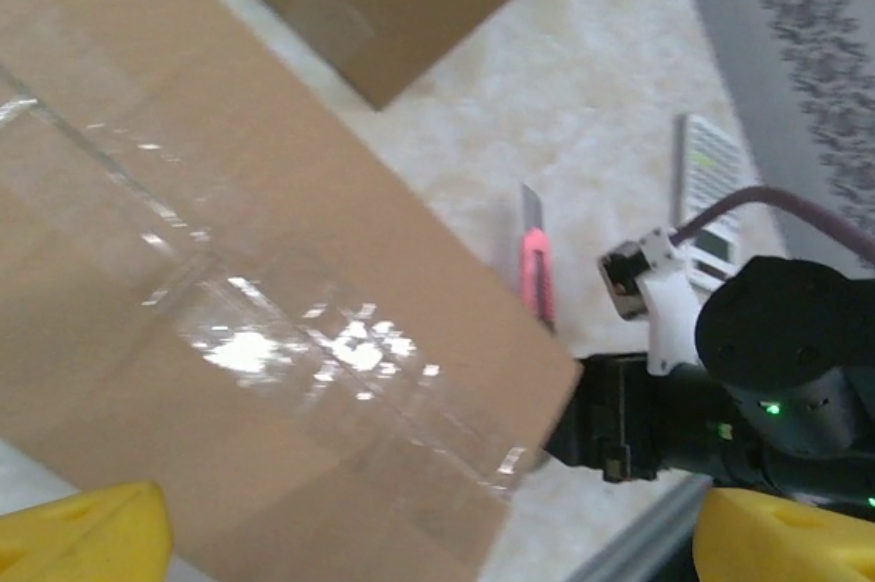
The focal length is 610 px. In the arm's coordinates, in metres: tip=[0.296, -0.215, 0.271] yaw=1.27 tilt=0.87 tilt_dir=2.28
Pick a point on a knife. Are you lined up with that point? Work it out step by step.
Knife: at (536, 271)
Spot straight below the gripper: (257, 485)
Error right in the picture ≈ 0.226 m
Error up in the picture ≈ 0.131 m
Picture right, in the arm's axes = (cos(yaw), sin(yaw)) = (cos(1.27), sin(1.27)) = (0.296, 0.955)
Picture up, in the arm's axes = (-sin(yaw), cos(yaw)) = (-0.955, 0.296)
Move = error right · picture right + error up · picture up = 0.226 · (0.296, 0.955) + 0.131 · (-0.955, 0.296) = (-0.058, 0.255) m
Goal = tip + move = (0.296, -0.215) + (-0.058, 0.255) = (0.238, 0.040) m
Length of the move = √((-0.058)² + 0.255²) = 0.262 m
Lined up (within 0.02 m)? 0.262 ≥ 0.02, so no
